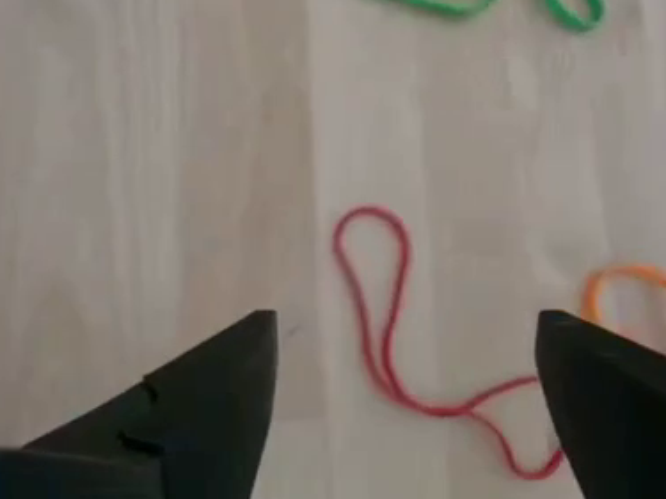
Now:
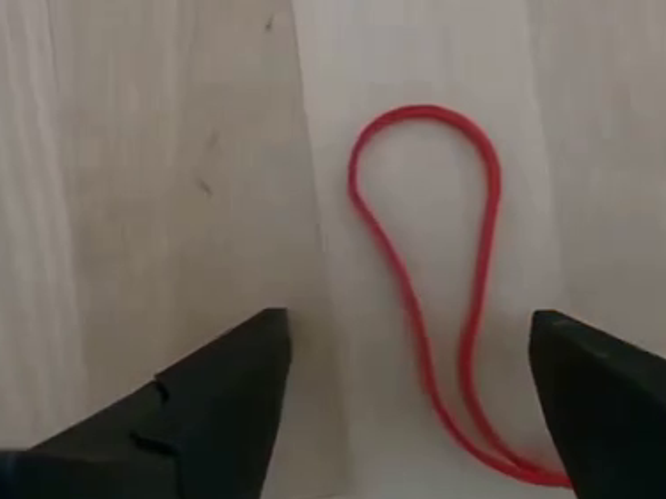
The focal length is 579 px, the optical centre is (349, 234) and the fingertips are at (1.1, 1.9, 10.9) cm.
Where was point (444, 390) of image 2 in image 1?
[375, 361]
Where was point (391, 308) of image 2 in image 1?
[352, 314]
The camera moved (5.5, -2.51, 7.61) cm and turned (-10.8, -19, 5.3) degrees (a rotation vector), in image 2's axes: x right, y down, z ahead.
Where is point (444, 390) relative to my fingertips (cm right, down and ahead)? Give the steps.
Match in image 1: (375, 361)
Lens distortion: small
Without the rotation = (375, 361) rotated by (10.8, 19, -5.3) degrees = (583, 242)
Disparity in y = 242 − 390 = -148 px
Pixels from centre = 242 − 234 = 8 px
Depth = (focal length × move down − pixels from centre × move ahead) ÷ disparity = (579 × (-2.51) − 8 × 7.61) ÷ (-148) = (-1453.29 − 60.88) ÷ (-148) = -1514.17 ÷ (-148) = 10.2 cm
Right of the camera = (x − centre x) × depth ÷ focal length = (444 − 349) × 10.2 ÷ 579 = 1.7 cm
Down from the camera = (y − centre y) × depth ÷ focal length = (390 − 234) × 10.2 ÷ 579 = 2.7 cm
From the fingertips = (right, down, depth) − fingertips = (1.7, 2.7, 10.2) − (1.1, 1.9, 10.9) = (0.6, 0.8, -0.7) cm
Between the fingers? yes
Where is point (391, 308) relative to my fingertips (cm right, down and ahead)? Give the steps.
Match in image 1: (352, 314)
Lens distortion: small
Without the rotation = (352, 314) rotated by (10.8, 19, -5.3) degrees = (554, 195)
Disparity in x = 554 − 391 = 163 px
Pixels from centre = 554 − 349 = 205 px
Depth = (focal length × move right − pixels from centre × move ahead) ÷ disparity = (579 × 5.5 − 205 × 7.61) ÷ 163 = (3184.5 − 1560.05) ÷ 163 = 1624.45 ÷ 163 = 10.0 cm
Right of the camera = (x − centre x) × depth ÷ focal length = (391 − 349) × 10.0 ÷ 579 = 0.7 cm
Down from the camera = (y − centre y) × depth ÷ focal length = (308 − 234) × 10.0 ÷ 579 = 1.3 cm
From the fingertips = (right, down, depth) − fingertips = (0.7, 1.3, 10.0) − (1.1, 1.9, 10.9) = (-0.4, -0.6, -0.9) cm
Between the fingers? yes
